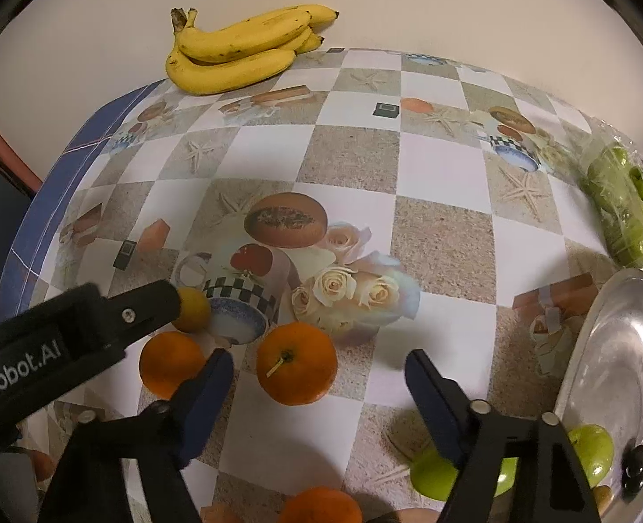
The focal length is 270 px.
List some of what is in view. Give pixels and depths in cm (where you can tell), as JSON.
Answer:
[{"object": "steel plate", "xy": [616, 375]}, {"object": "stemmed orange", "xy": [297, 364], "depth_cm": 10.4}, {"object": "yellow-green fruit", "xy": [192, 309], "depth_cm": 13.0}]

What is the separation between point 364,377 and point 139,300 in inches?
4.27

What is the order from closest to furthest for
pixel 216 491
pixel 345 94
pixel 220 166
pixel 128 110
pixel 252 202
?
pixel 216 491 → pixel 252 202 → pixel 220 166 → pixel 345 94 → pixel 128 110

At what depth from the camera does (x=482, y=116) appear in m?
0.193

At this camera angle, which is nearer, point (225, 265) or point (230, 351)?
point (230, 351)

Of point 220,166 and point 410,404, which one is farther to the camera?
point 220,166

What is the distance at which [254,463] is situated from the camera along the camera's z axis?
109 millimetres

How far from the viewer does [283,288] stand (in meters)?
0.147

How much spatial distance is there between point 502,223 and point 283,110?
202 mm

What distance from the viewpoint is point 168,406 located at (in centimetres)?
6.6

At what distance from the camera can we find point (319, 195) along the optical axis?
171 millimetres

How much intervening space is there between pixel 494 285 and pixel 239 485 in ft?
0.603

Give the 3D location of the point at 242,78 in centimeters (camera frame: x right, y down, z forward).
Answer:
(-8.5, -20.6, 24.1)

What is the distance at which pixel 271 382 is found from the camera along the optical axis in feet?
0.339

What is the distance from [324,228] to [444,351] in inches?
3.83

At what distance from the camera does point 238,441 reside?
0.379 ft

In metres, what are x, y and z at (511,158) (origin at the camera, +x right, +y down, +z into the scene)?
(0.155, -0.087, 0.169)

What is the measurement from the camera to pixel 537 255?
0.136 meters
